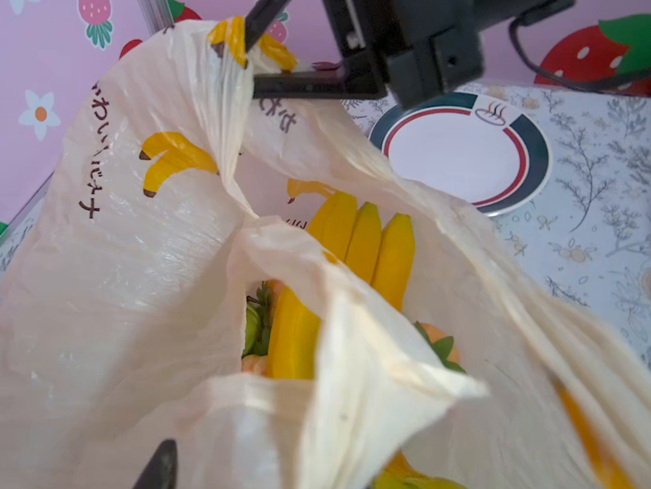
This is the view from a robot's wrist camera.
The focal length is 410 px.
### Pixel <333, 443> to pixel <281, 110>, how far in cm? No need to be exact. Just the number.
15

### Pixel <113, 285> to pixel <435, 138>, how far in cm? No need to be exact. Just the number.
40

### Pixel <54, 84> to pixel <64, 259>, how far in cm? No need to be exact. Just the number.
44

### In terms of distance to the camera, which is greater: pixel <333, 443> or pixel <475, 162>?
pixel <475, 162>

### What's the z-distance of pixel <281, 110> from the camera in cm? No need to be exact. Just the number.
19

